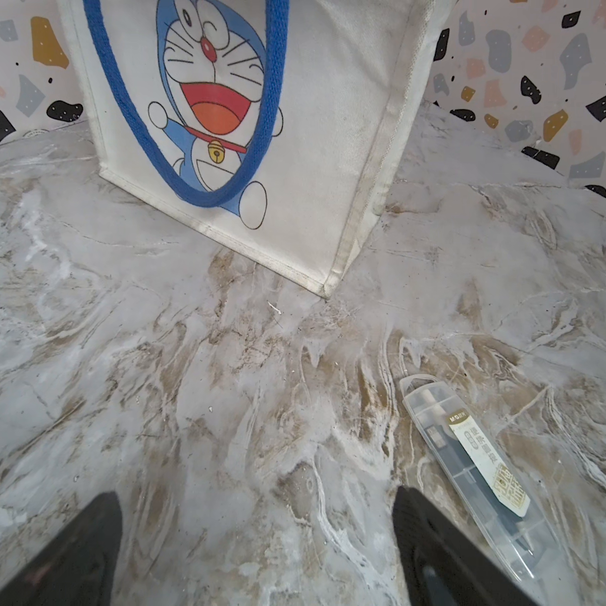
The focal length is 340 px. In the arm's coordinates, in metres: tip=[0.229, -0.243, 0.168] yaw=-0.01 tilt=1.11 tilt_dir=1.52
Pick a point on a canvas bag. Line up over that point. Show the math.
Canvas bag: pixel (251, 102)
Where the gripper would land: (240, 554)
Gap right in the image: about -0.006 m, ignoring height (the point only appears right of the landing spot because of the viewpoint)
Gap up in the image: about 0.254 m
Image right, in the arm's axes = (cos(yaw), sin(yaw)) = (cos(-0.01), sin(-0.01)) = (1.000, -0.010)
Image up, in the arm's axes = (-sin(yaw), cos(yaw)) = (0.010, 1.000)
Move = gap right * image right + gap up * image up = -0.006 * (1.000, -0.010) + 0.254 * (0.010, 1.000) = (-0.003, 0.254) m
New position = tip + move = (0.229, -0.243) + (-0.003, 0.254) = (0.226, 0.011) m
Distance to move = sqrt((-0.003)^2 + 0.254^2) = 0.254 m
Lined up before moving (within 0.02 m)? 0.254 >= 0.02, so no
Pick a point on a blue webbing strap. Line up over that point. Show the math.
Blue webbing strap: pixel (203, 198)
Where the gripper would land: (240, 554)
Gap right in the image: about -0.043 m
Gap up in the image: about 0.249 m
Image right, in the arm's axes = (cos(yaw), sin(yaw)) = (cos(-0.01), sin(-0.01)) = (1.000, -0.010)
Image up, in the arm's axes = (-sin(yaw), cos(yaw)) = (0.010, 1.000)
Move = gap right * image right + gap up * image up = -0.043 * (1.000, -0.010) + 0.249 * (0.010, 1.000) = (-0.041, 0.249) m
New position = tip + move = (0.229, -0.243) + (-0.041, 0.249) = (0.188, 0.006) m
Distance to move = sqrt((-0.041)^2 + 0.249^2) = 0.252 m
Lined up before moving (within 0.02 m)? 0.252 >= 0.02, so no
